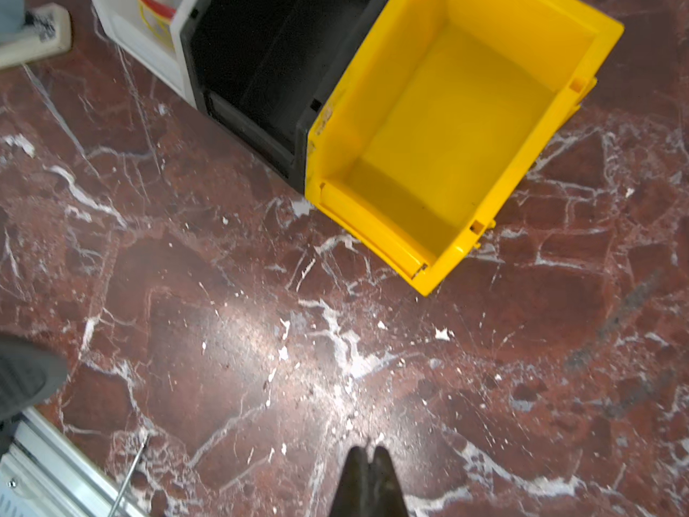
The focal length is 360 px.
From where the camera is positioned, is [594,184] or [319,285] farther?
[319,285]

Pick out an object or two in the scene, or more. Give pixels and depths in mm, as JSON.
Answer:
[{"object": "yellow bin", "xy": [363, 96], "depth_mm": 243}]

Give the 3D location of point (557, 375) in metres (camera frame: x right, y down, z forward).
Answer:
(0.161, 0.083, 0.267)

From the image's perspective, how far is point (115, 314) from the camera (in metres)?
0.39

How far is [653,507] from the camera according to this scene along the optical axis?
25.1 centimetres

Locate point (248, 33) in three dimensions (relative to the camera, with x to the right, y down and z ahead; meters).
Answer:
(-0.077, -0.170, 0.295)

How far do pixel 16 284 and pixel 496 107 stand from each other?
0.53m

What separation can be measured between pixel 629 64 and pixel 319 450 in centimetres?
37.4

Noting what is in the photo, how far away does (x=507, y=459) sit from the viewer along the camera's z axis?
0.28 meters

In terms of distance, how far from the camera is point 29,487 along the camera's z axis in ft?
1.40

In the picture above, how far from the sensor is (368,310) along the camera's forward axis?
12.14 inches

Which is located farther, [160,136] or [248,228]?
[160,136]

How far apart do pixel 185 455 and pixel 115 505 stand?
0.09 m

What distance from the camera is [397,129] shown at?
0.29 m

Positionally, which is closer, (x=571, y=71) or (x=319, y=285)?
(x=571, y=71)

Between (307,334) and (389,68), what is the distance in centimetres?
21.1

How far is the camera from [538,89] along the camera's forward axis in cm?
26.0

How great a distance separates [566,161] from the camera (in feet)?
0.85
